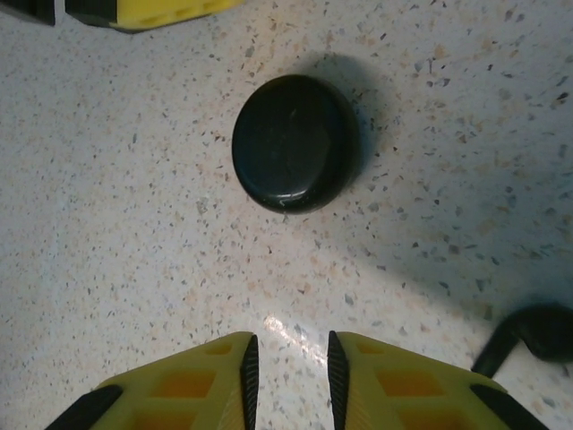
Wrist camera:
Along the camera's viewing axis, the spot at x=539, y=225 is 9.8 cm out.
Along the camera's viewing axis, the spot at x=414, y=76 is 11.4 cm out.
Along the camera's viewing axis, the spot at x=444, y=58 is 10.9 cm out.
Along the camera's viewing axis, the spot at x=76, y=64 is 22.3 cm out.
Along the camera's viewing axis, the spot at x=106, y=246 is 21.2 cm out.
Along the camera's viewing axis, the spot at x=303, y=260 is 13.9 cm out.
